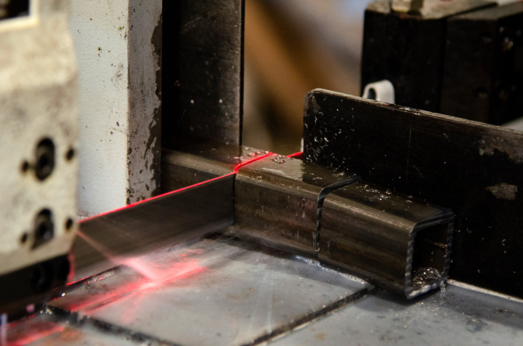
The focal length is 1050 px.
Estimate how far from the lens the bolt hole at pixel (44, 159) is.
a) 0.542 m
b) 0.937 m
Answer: a)
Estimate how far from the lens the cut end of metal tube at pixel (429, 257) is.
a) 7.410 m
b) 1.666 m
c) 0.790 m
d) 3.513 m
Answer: c)
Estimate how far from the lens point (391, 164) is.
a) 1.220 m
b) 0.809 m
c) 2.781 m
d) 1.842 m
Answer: b)
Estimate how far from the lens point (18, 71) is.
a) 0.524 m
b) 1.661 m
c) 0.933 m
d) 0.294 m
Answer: a)
